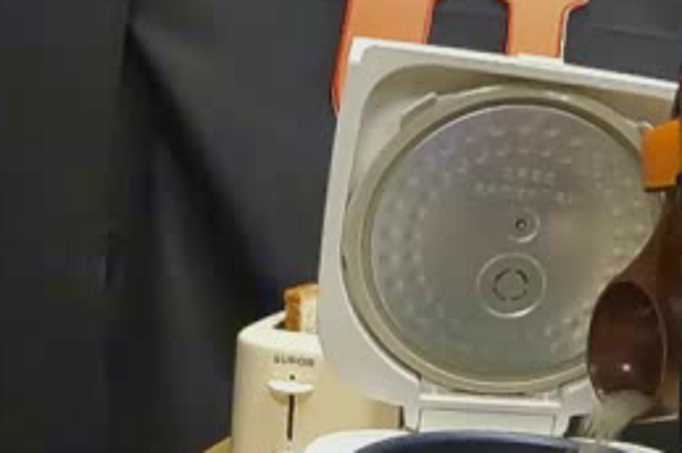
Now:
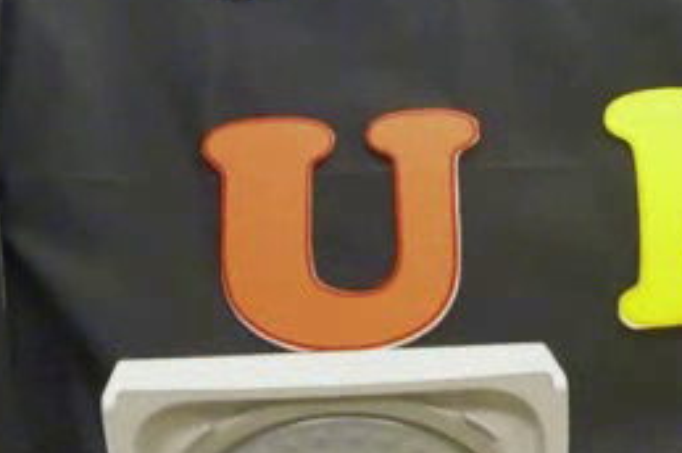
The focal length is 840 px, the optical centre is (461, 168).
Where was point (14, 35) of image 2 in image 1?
out of view
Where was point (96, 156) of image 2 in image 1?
out of view
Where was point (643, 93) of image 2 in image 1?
out of view
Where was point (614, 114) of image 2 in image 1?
out of view
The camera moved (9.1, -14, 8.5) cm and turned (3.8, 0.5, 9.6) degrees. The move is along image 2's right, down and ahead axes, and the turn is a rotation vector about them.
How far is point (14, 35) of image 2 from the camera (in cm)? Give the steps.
Same point in image 1: out of view, so can't triangulate
Depth by eye ≈ 92.4 cm
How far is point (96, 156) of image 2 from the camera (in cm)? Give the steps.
Same point in image 1: out of view, so can't triangulate
Depth by eye ≈ 90.4 cm
